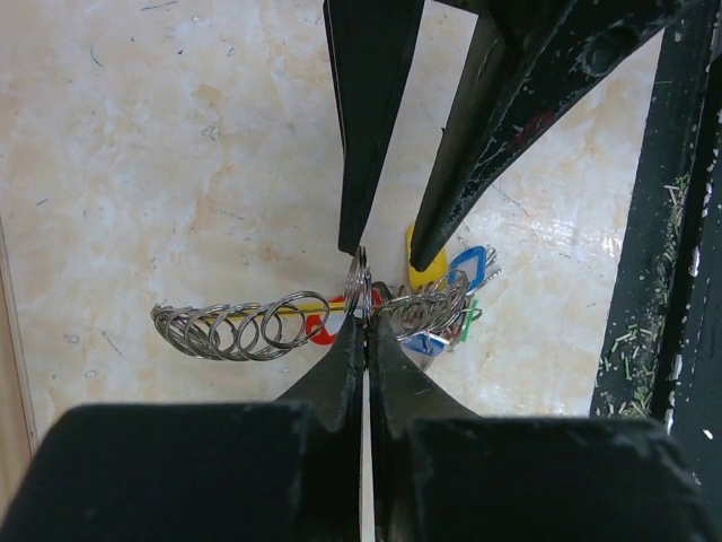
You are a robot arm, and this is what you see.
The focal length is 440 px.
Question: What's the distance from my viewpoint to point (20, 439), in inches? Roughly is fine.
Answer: About 10 in.

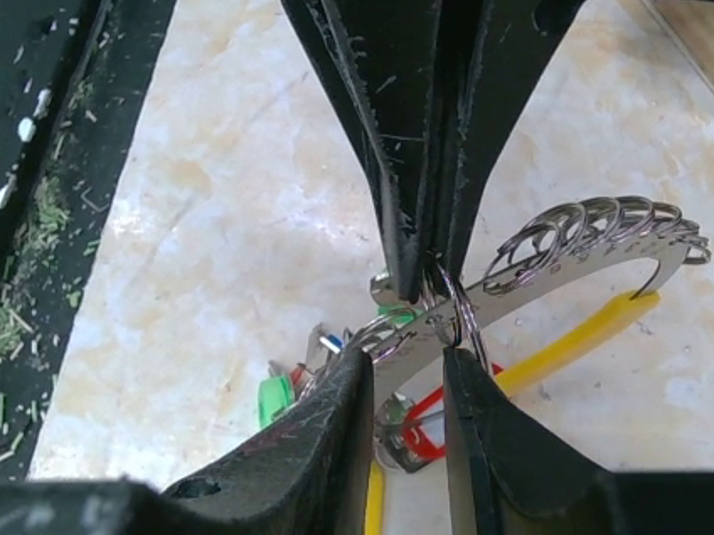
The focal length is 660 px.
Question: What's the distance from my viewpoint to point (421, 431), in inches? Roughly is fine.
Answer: About 10 in.

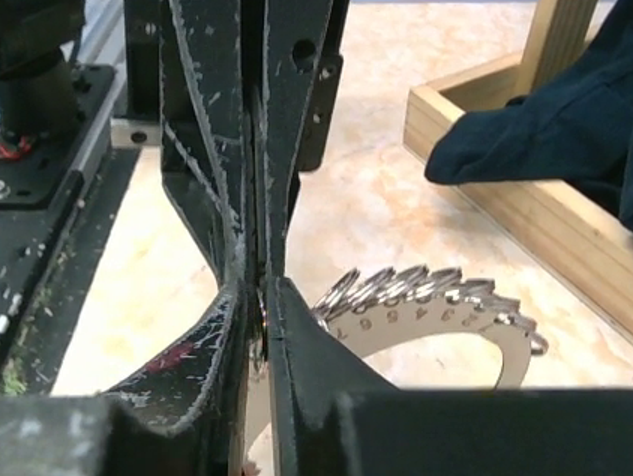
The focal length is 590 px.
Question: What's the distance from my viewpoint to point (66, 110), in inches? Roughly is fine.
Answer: About 18 in.

